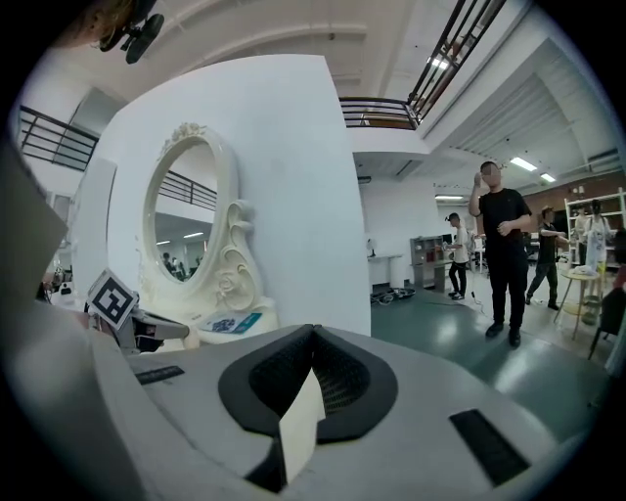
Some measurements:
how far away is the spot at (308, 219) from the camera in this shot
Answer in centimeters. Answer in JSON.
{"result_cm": 43}

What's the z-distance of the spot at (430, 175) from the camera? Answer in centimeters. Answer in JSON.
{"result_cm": 283}

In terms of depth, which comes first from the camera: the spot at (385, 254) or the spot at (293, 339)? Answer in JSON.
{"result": "spot at (293, 339)"}

